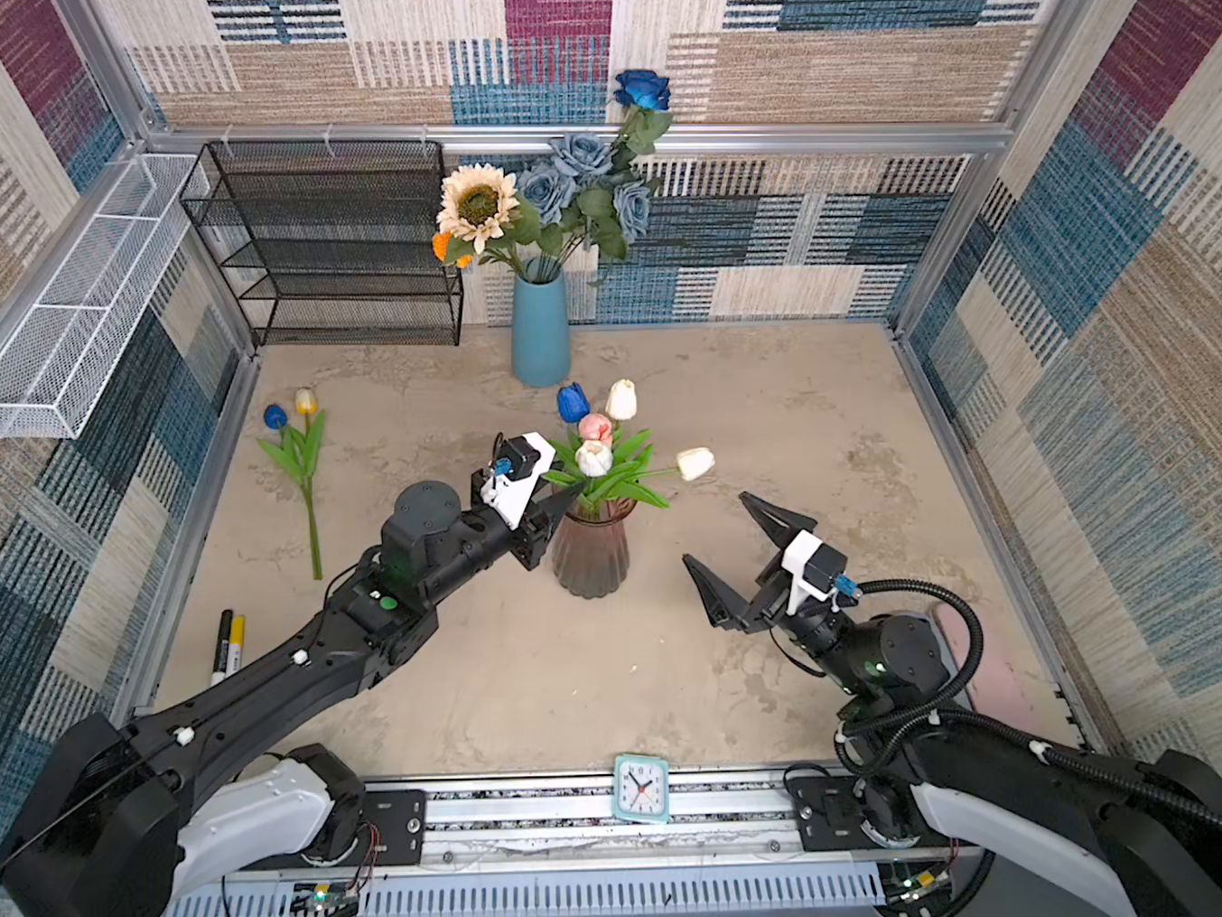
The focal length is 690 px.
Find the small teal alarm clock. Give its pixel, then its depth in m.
(640, 783), 0.756 m
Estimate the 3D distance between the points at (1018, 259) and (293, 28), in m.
1.04
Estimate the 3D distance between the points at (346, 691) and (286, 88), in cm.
77.1
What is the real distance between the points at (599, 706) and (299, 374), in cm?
74.7
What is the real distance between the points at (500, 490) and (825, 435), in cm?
68.7
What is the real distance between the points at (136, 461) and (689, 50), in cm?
92.9
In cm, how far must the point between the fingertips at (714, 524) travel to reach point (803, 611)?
11.8
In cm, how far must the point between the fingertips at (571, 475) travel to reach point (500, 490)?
13.4
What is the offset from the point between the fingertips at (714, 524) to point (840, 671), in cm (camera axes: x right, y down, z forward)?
10.9, 13.3, -5.5
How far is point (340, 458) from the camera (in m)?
1.06
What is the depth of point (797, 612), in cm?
67.3
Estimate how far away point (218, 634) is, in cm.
87.6
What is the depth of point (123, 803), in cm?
40.0
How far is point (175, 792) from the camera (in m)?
0.41
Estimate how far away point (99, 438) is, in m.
0.86
